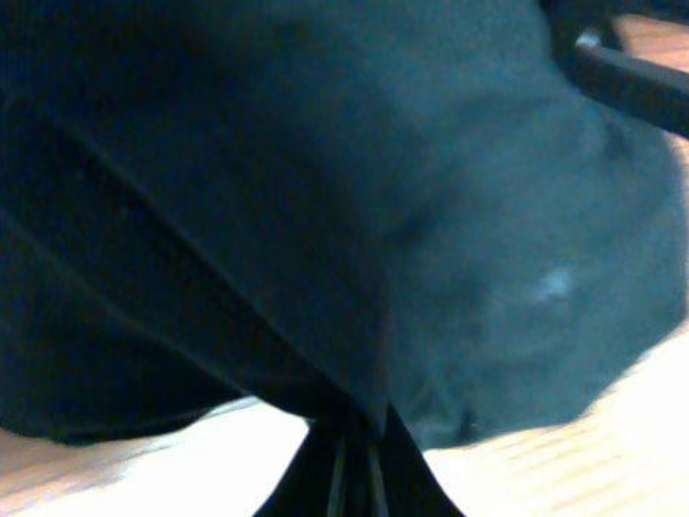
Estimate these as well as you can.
How far does the camera sit from the point at (401, 443)?
Answer:
approximately 7.3 centimetres
What is the depth value of the point at (513, 425)?
Answer:
approximately 14.1 centimetres
Need to know the nearer one: the point at (3, 451) or the point at (551, 395).
Answer:
the point at (3, 451)
